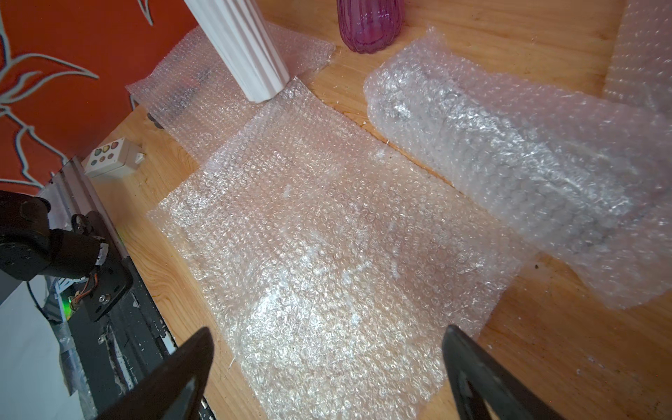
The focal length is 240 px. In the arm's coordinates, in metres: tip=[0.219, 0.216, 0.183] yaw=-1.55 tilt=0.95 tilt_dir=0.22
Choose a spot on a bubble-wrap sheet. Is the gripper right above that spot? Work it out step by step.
Bubble-wrap sheet: pixel (558, 158)
Where the gripper would land: (374, 334)
Gap right in the image ≈ 0.147 m
Gap up in the image ≈ 0.106 m
Image right, in the arm's axes = (cos(yaw), sin(yaw)) = (cos(-1.55), sin(-1.55)) = (0.021, -1.000)
Image up, in the arm's axes = (-sin(yaw), cos(yaw)) = (1.000, 0.021)
Move = gap right × image right + gap up × image up = 0.147 × (0.021, -1.000) + 0.106 × (1.000, 0.021) = (0.109, -0.145) m
Target = tip + move = (0.219, 0.216) + (0.109, -0.145) = (0.328, 0.071) m
Length of the move = √(0.109² + (-0.145)²) = 0.181 m
Lined up (within 0.02 m)? 0.181 ≥ 0.02, so no
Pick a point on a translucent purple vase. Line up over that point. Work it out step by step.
Translucent purple vase: pixel (369, 19)
Where the gripper would land: (374, 334)
Gap right in the image ≈ 0.030 m, ignoring height (the point only appears left of the landing spot because of the viewpoint)
Gap up in the image ≈ 0.418 m
Image right, in the arm's axes = (cos(yaw), sin(yaw)) = (cos(-1.55), sin(-1.55)) = (0.021, -1.000)
Image up, in the arm's axes = (-sin(yaw), cos(yaw)) = (1.000, 0.021)
Move = gap right × image right + gap up × image up = 0.030 × (0.021, -1.000) + 0.418 × (1.000, 0.021) = (0.419, -0.021) m
Target = tip + move = (0.219, 0.216) + (0.419, -0.021) = (0.638, 0.195) m
Length of the move = √(0.419² + (-0.021)²) = 0.420 m
Lined up already (within 0.02 m)? 0.420 ≥ 0.02, so no
